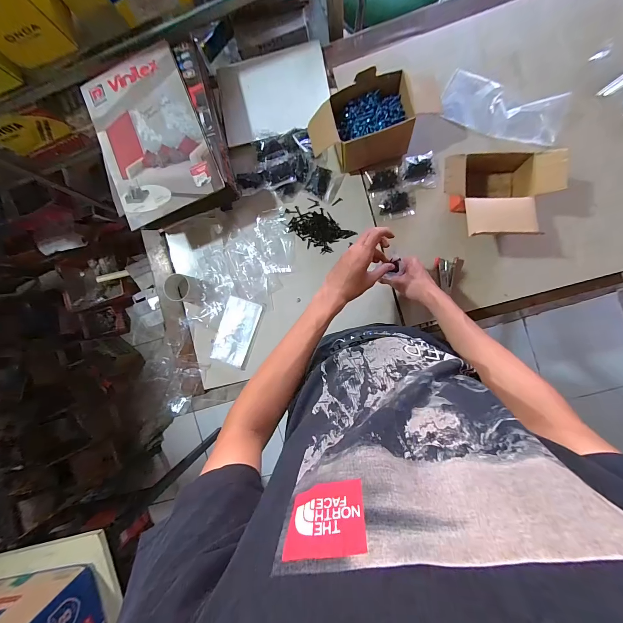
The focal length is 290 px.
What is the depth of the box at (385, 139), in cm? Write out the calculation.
Opposite edges: (415, 77), (341, 172)
Actual size ≈ 24.5 cm
Apparent size = √((415 - 341)² + (172 - 77)²) = 120 px
Distance from the camera = focal length · actual size / apparent size = 290 · 24.5 / 120 = 59.2 cm
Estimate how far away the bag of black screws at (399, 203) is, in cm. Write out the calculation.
Opposite edges: (377, 205), (415, 205)
Actual size ≈ 7.9 cm
Apparent size = 415 - 377 = 38 px
Distance from the camera = focal length · actual size / apparent size = 290 · 7.9 / 38 = 60.3 cm
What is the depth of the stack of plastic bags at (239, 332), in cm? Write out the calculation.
Opposite edges: (246, 300), (225, 364)
Actual size ≈ 15.4 cm
Apparent size = √((246 - 225)² + (364 - 300)²) = 67 px
Distance from the camera = focal length · actual size / apparent size = 290 · 15.4 / 67 = 66.7 cm
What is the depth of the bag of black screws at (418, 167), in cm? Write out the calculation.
Opposite edges: (429, 151), (429, 187)
Actual size ≈ 7.7 cm
Apparent size = 187 - 151 = 36 px
Distance from the camera = focal length · actual size / apparent size = 290 · 7.7 / 36 = 62.0 cm
